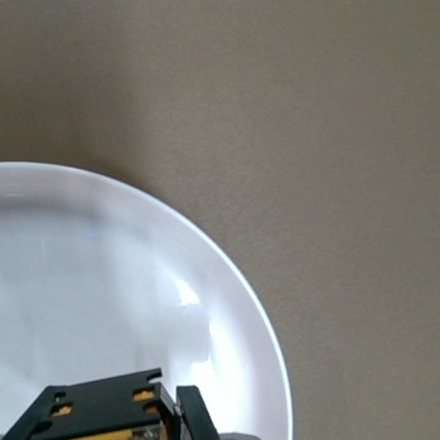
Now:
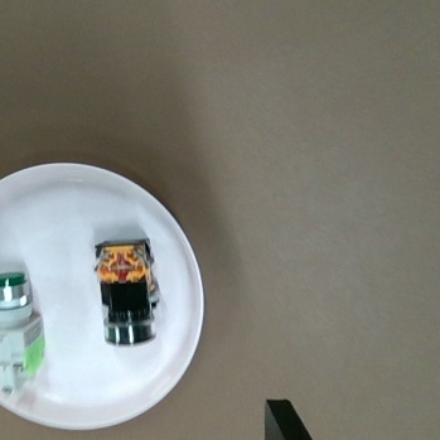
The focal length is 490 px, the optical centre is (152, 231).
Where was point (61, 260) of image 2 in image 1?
[14, 352]
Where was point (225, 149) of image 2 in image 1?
[344, 192]
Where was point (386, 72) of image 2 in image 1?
out of view
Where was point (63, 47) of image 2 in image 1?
out of view
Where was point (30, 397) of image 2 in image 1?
out of view
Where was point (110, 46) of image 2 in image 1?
out of view
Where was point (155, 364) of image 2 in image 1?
out of view
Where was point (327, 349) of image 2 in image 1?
out of view
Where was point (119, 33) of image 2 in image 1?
out of view
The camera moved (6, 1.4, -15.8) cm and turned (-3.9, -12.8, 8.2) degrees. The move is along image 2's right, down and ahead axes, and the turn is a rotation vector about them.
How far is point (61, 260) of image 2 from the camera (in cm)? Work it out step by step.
Match in image 1: (14, 352)
Lens distortion: small
Corrected for the turn = (14, 352) rotated by (3.9, 12.8, -8.2) degrees = (143, 324)
Shift in x = 143 - 61 = 82 px
Pixels from centre = 143 - 152 = -9 px
Depth = (focal length * move right - pixels from centre * move ahead) / shift = (490 * 6 - (-9) * (-15.8)) / 82 = (2940 - 142.2) / 82 = 2797.8 / 82 = 34.1 cm
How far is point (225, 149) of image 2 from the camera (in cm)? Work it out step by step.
Match in image 1: (344, 192)
Lens distortion: small
Corrected for the turn = (344, 192) rotated by (3.9, 12.8, -8.2) degrees = (476, 112)
Shift in x = 476 - 225 = 251 px
Pixels from centre = 476 - 152 = 324 px
Depth = (focal length * move right - pixels from centre * move ahead) / shift = (490 * 6 - 324 * (-15.8)) / 251 = (2940 - (-5119.2)) / 251 = 8059.2 / 251 = 32.1 cm
